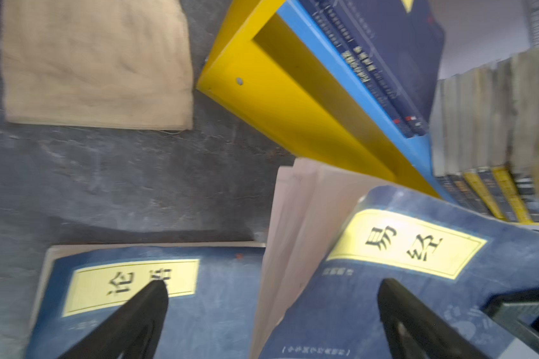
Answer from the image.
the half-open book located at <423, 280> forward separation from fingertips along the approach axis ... 0.02 meters
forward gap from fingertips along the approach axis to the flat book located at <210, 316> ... 0.06 meters
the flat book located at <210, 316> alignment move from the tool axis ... 0.05 meters to the left, 0.12 meters down
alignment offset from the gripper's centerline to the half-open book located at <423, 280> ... 0.09 meters to the right, 0.02 meters down
